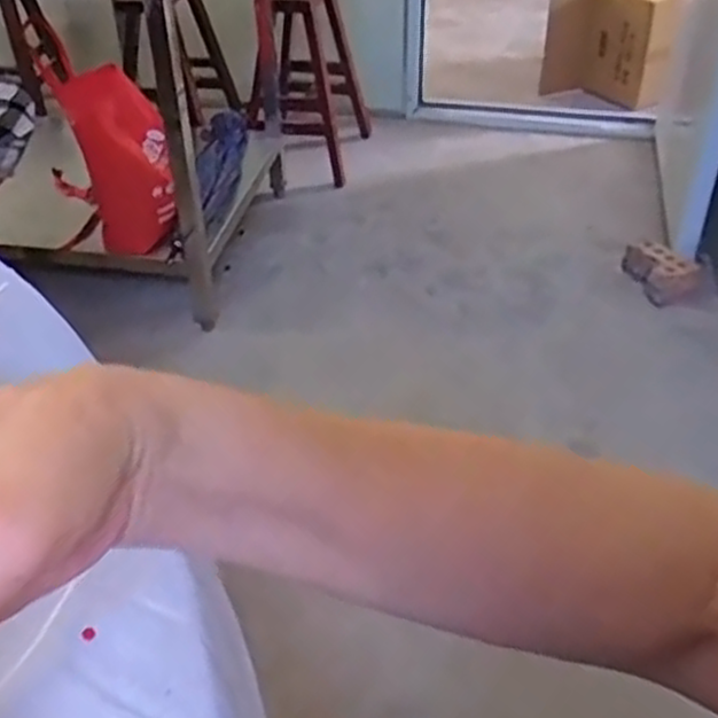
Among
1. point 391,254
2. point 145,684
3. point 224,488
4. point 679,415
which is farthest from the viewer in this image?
point 391,254

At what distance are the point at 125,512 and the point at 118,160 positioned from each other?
1.533 metres

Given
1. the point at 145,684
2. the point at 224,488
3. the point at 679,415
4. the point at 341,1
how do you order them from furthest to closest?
the point at 341,1
the point at 679,415
the point at 145,684
the point at 224,488

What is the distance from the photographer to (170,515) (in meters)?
0.229

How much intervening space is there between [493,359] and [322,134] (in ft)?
2.561

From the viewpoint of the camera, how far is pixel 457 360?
6.450 feet

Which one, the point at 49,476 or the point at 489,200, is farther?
the point at 489,200

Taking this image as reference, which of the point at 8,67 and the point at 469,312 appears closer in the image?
the point at 469,312

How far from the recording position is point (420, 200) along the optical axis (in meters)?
2.147

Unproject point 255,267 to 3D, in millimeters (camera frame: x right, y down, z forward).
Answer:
(-267, -235, 2137)

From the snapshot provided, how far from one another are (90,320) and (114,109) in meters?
0.534

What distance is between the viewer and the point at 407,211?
213.3 cm

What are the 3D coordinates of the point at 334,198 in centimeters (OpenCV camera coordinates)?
(-6.6, -43.1, 222.8)

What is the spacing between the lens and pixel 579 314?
2.048m

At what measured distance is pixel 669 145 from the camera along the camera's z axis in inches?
91.70

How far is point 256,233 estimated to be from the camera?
219.2 centimetres

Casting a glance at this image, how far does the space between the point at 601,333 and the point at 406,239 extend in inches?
20.40

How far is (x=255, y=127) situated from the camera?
2175 mm

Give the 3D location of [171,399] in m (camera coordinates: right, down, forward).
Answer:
(-0.050, 0.011, 0.223)

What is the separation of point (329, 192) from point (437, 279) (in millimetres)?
448

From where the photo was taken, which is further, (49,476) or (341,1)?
(341,1)

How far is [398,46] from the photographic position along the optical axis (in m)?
2.436

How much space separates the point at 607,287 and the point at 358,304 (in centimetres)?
60.7
